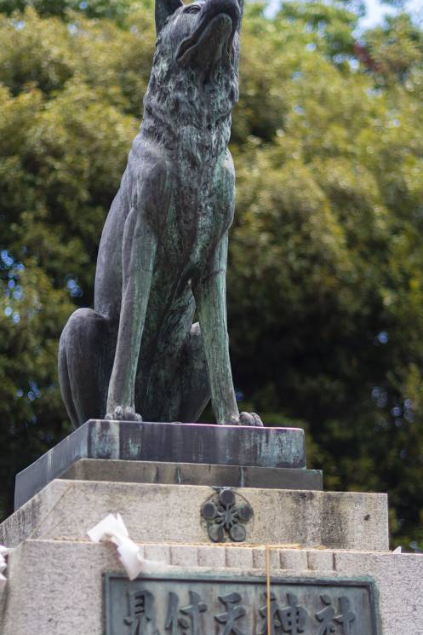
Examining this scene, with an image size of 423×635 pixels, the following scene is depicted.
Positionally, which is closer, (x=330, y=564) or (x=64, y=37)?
(x=330, y=564)

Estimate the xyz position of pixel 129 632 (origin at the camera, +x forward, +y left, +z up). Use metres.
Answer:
(9.76, 0.33, -1.28)

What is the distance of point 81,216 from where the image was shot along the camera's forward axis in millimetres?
27100

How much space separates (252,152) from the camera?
2934 cm

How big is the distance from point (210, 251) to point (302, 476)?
53.4 inches

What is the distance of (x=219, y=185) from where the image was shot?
1173 centimetres

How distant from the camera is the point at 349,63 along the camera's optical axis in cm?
3800

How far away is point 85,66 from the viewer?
29.3 meters

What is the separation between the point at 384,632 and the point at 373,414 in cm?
1948

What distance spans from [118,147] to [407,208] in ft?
16.0

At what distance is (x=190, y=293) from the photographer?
12.3m

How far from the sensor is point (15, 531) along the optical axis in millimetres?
11319

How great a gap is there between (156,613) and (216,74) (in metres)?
3.02

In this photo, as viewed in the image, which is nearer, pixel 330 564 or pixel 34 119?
pixel 330 564

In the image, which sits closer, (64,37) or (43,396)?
(43,396)

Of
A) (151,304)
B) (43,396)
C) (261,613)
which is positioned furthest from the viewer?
(43,396)

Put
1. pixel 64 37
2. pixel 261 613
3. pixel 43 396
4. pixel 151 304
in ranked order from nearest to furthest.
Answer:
1. pixel 261 613
2. pixel 151 304
3. pixel 43 396
4. pixel 64 37

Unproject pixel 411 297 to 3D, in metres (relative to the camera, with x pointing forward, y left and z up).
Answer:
(29.16, -2.42, 0.24)

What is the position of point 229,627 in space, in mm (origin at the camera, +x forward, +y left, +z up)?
(10038, -75, -1292)

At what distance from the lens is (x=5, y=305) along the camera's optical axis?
985 inches

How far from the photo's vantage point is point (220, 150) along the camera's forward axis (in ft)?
38.7

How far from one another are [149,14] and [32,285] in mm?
7429

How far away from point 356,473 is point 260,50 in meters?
6.17
